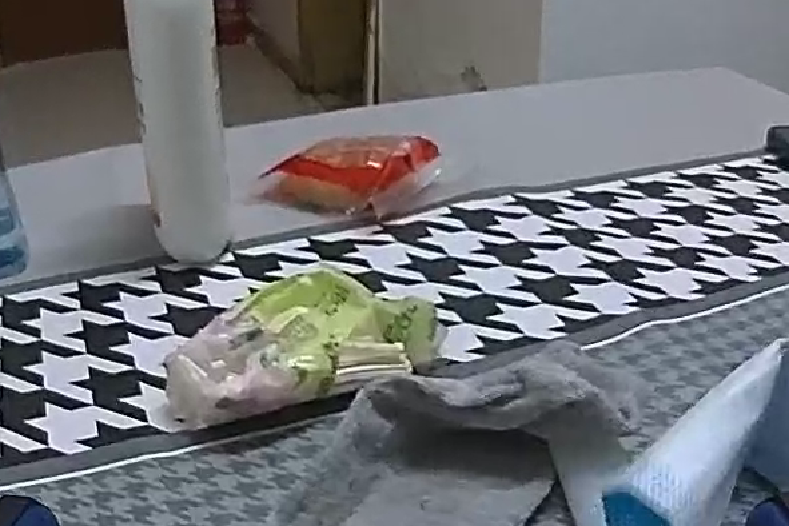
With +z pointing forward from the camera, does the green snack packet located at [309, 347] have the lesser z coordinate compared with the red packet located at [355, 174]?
yes

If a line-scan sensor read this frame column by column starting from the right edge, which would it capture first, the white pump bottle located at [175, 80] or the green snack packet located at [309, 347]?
the green snack packet

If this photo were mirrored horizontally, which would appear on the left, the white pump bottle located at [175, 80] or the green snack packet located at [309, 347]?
the green snack packet

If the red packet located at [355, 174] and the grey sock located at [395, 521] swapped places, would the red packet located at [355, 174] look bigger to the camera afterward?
yes

